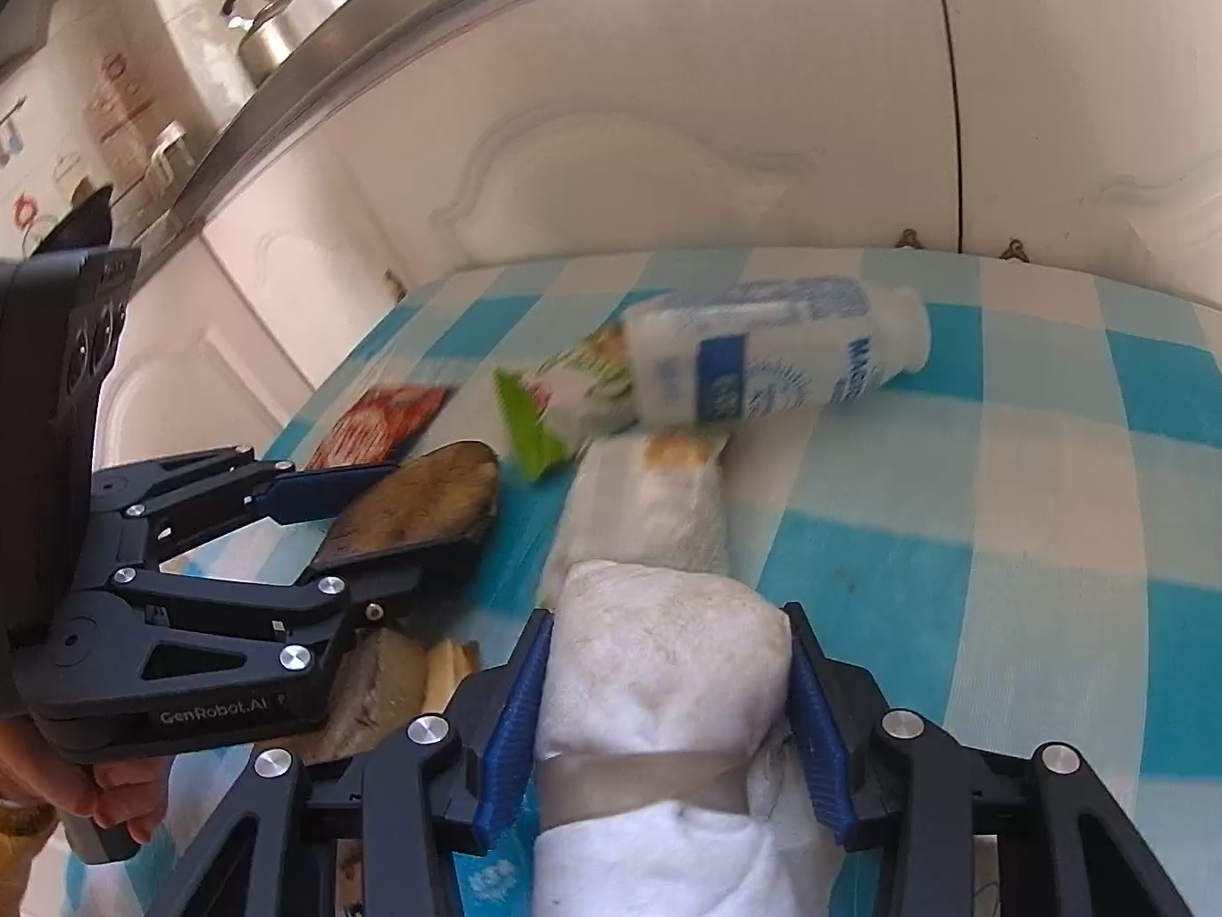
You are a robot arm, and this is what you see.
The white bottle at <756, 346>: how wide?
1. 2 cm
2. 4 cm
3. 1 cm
2. 4 cm
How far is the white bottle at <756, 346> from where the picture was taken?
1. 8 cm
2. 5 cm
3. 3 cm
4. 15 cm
4. 15 cm
